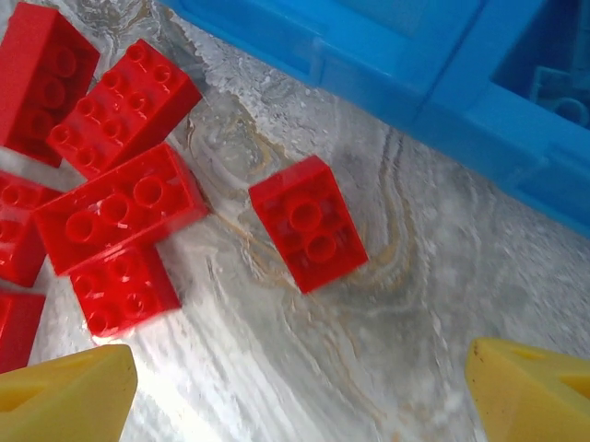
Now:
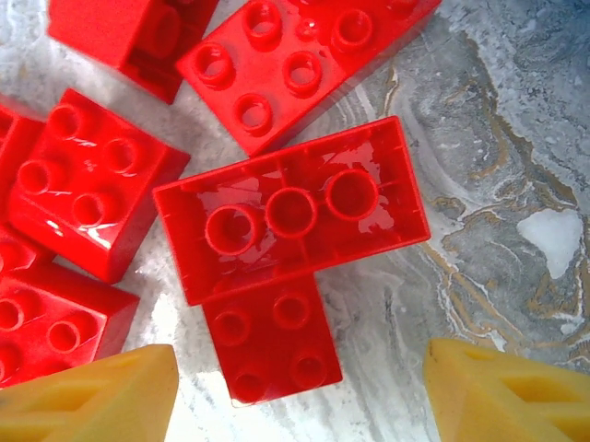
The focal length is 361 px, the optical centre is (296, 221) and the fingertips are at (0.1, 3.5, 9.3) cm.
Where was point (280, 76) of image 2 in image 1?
[104, 135]
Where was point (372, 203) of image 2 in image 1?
[161, 194]
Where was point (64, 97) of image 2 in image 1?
out of view
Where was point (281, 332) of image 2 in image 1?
[119, 286]
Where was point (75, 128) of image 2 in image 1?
out of view
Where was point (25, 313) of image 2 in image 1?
out of view
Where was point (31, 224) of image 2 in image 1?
out of view
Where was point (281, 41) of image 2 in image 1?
[103, 116]
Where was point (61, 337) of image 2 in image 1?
out of view
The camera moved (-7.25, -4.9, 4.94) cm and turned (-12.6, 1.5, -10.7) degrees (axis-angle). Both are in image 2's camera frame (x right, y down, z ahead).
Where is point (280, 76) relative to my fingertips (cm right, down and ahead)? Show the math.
Same point in image 1: (104, 135)
Lens distortion: small
Without the rotation = (104, 135) rotated by (12.6, -1.5, 10.7) degrees = (102, 3)
Disparity in x = 102 - 280 = -178 px
Pixels from centre = 102 - 296 = -194 px
Depth = (focal length * move right - pixels from centre * move ahead) / disparity = (361 * (-7.25) - (-194) * 4.94) / (-178) = (-2617.25 - (-958.36)) / (-178) = -1658.89 / (-178) = 9.3 cm
Right of the camera = (x - centre x) * depth / focal length = (280 - 296) * 9.3 / 361 = -0.4 cm
Down from the camera = (y - centre y) * depth / focal length = (76 - 221) * 9.3 / 361 = -3.7 cm
From the fingertips = (right, down, depth) - fingertips = (-0.4, -3.7, 9.3) - (0.1, 3.5, 9.3) = (-0.5, -7.2, 0.0) cm
Is that point where the fingertips would close? no
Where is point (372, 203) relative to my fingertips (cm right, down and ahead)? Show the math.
Same point in image 1: (161, 194)
Lens distortion: small
Without the rotation = (161, 194) rotated by (12.6, -1.5, 10.7) degrees = (159, 84)
Disparity in x = 159 - 372 = -213 px
Pixels from centre = 159 - 296 = -137 px
Depth = (focal length * move right - pixels from centre * move ahead) / disparity = (361 * (-7.25) - (-137) * 4.94) / (-213) = (-2617.25 - (-676.78)) / (-213) = -1940.47 / (-213) = 9.1 cm
Right of the camera = (x - centre x) * depth / focal length = (372 - 296) * 9.1 / 361 = 1.9 cm
Down from the camera = (y - centre y) * depth / focal length = (203 - 221) * 9.1 / 361 = -0.5 cm
From the fingertips = (right, down, depth) - fingertips = (1.9, -0.5, 9.1) - (0.1, 3.5, 9.3) = (1.8, -4.0, -0.2) cm
Is that point where the fingertips would close? no
